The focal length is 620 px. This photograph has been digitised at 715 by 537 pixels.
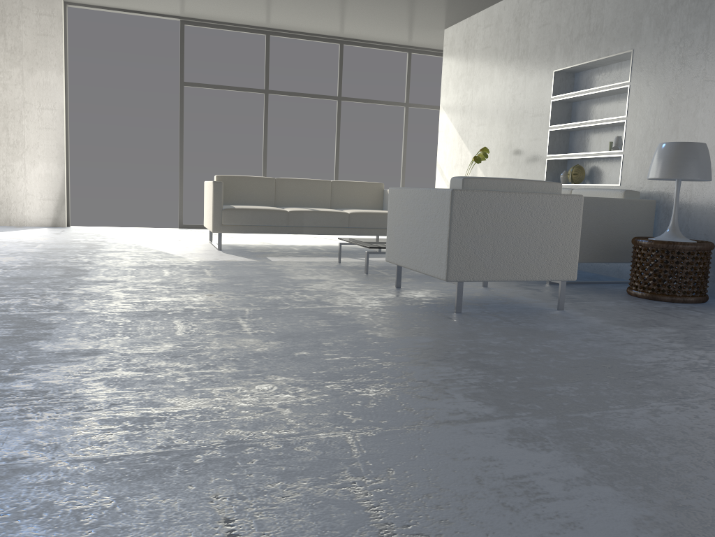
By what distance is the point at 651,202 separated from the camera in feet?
14.0

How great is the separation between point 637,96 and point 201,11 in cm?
487

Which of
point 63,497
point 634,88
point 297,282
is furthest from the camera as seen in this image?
point 634,88

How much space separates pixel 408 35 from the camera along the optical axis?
7692mm

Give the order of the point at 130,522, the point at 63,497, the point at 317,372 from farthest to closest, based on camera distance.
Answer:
the point at 317,372 → the point at 63,497 → the point at 130,522

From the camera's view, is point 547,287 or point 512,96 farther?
point 512,96

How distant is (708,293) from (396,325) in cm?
240

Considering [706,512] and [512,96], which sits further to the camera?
[512,96]

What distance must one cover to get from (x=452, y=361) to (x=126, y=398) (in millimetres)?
1060

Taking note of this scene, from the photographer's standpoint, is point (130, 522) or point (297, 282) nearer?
point (130, 522)

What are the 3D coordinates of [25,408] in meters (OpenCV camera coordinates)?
(-0.82, 0.34, 1.52)

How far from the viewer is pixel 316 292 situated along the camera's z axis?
3.41 meters

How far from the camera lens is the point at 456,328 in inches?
104

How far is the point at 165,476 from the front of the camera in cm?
120

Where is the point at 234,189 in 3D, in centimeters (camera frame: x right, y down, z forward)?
(-117, -75, 589)

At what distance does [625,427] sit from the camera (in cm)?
157

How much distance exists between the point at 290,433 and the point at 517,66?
5308 mm

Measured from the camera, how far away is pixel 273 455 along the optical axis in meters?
1.32

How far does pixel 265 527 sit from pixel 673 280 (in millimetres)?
3253

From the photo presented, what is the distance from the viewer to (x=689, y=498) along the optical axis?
47.5 inches

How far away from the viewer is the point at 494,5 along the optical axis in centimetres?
630

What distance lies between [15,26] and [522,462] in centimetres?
734

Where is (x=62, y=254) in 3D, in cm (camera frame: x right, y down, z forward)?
(-218, -10, 457)
